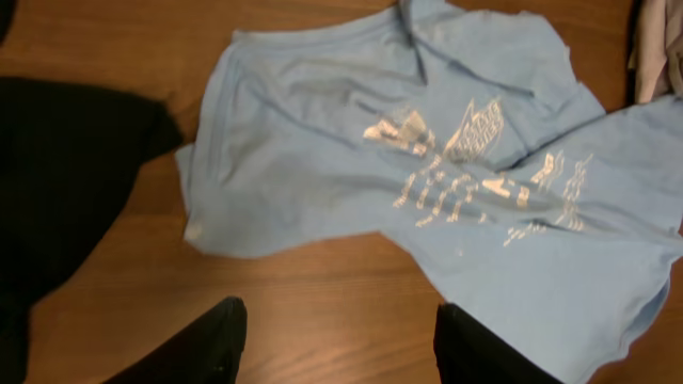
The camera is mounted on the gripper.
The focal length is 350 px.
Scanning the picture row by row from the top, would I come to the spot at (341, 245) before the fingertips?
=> Yes.
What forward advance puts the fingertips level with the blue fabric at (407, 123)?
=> 12.2 in more.
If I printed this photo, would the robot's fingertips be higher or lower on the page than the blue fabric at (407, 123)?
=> In the photo, the robot's fingertips appear lower than the blue fabric at (407, 123).
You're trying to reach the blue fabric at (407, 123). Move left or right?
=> For the blue fabric at (407, 123), it's right.
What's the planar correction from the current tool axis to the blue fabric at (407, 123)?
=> It's 2.8 in to the right and 1.1 in down in the gripper's frame.
